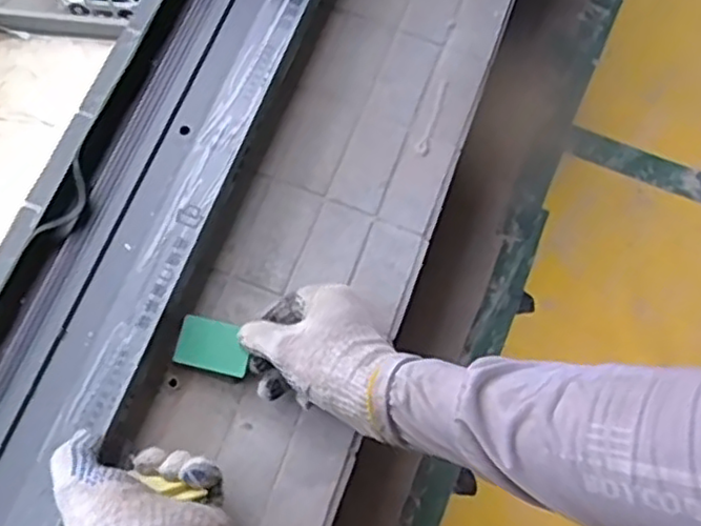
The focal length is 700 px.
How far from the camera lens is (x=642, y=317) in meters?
0.760

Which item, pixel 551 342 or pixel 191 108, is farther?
pixel 551 342

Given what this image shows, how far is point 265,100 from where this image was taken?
61.7 centimetres

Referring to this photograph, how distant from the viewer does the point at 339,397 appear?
0.479m

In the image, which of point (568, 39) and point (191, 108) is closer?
point (191, 108)

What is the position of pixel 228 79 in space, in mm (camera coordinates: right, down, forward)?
(-107, -161, 616)

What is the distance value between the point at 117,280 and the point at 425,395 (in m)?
0.262

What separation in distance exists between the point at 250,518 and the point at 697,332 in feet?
1.662

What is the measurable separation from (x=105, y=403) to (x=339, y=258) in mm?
225

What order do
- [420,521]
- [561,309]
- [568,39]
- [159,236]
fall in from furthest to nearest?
[568,39] > [561,309] > [420,521] > [159,236]

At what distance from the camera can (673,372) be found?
1.232 feet

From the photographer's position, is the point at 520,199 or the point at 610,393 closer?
the point at 610,393

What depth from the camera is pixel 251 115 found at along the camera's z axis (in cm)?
60.5

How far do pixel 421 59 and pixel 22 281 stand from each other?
415 mm

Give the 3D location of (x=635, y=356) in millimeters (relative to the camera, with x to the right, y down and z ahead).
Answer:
(302, 99, 745)

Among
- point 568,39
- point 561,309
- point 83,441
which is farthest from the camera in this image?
point 568,39

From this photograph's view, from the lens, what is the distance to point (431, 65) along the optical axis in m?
0.688

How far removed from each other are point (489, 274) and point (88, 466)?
0.470 m

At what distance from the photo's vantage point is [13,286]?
542 millimetres

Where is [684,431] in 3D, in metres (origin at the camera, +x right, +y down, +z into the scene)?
(0.168, 0.085, 0.354)

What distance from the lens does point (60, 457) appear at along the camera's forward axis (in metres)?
0.460

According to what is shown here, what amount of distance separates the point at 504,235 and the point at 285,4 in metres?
0.340

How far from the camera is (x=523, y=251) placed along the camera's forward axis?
77.8 cm
